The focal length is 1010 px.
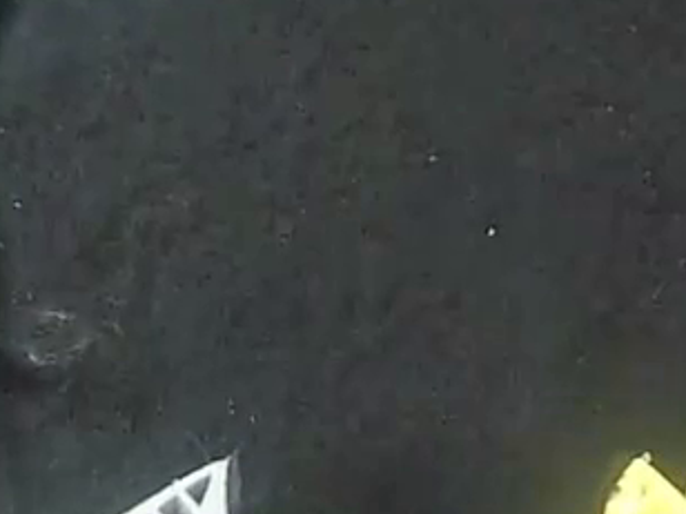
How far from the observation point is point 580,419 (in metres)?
0.171

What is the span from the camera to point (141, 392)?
0.166m

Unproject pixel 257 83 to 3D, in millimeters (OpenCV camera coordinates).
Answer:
(-16, -32, 193)

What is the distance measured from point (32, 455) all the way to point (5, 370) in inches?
0.60

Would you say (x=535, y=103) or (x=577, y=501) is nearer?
(x=577, y=501)

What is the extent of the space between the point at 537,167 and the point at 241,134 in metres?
0.055

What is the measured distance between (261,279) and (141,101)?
42mm

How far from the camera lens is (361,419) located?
16.7cm

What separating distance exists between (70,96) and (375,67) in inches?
2.24

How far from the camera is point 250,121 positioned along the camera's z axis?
0.189m

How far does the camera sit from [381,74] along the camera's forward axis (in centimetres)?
19.6

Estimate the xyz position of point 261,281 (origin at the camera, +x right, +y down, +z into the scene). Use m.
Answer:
(-0.014, 0.004, 0.176)

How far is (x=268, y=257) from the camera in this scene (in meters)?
0.178

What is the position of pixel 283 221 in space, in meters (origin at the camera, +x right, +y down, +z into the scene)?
(-0.011, -0.006, 0.181)

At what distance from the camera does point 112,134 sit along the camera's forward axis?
0.186 meters

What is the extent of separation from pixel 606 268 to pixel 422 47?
5.6 cm

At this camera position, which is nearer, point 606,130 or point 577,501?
point 577,501

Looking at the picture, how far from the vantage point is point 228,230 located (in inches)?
7.07

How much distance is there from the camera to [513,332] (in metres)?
0.176

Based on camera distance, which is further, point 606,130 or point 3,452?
point 606,130

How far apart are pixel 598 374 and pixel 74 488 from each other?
0.294 ft
